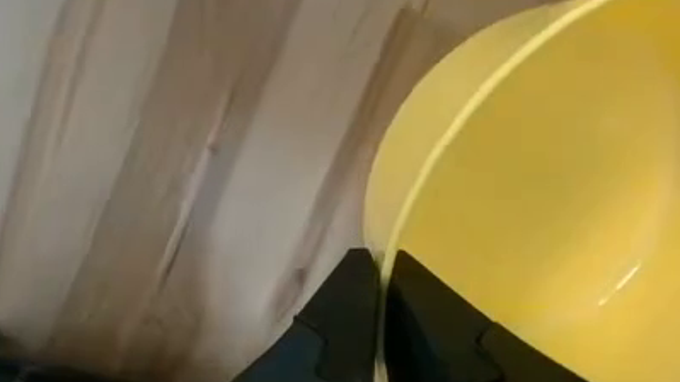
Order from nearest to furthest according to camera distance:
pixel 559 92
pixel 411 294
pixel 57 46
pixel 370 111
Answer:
1. pixel 411 294
2. pixel 559 92
3. pixel 57 46
4. pixel 370 111

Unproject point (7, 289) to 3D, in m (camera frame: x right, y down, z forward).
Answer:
(-0.119, 0.035, 0.196)

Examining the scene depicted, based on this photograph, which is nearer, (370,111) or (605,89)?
(605,89)

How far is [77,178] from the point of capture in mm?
190

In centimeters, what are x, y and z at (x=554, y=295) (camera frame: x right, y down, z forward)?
(6.1, 3.0, 15.7)

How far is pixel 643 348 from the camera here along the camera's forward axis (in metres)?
0.150

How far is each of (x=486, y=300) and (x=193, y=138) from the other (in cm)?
11.3

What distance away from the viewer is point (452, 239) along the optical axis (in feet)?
0.454

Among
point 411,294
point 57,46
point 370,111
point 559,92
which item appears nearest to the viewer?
point 411,294

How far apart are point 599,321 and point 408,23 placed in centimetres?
11.8

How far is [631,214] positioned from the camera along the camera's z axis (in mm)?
154

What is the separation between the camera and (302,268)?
0.725 feet

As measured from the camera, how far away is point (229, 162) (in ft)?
0.660

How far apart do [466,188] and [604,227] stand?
48mm

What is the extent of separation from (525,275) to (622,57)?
62 millimetres

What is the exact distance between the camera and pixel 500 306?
15.2 centimetres

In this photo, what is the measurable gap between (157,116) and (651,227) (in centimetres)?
15.9

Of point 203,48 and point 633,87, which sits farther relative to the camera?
point 203,48

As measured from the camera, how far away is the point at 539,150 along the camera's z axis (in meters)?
0.139

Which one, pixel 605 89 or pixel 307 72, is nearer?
pixel 605 89

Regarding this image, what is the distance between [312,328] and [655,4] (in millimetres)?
100

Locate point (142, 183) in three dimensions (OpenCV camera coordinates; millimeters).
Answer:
(-71, -3, 196)

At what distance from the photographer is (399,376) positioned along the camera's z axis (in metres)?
0.087
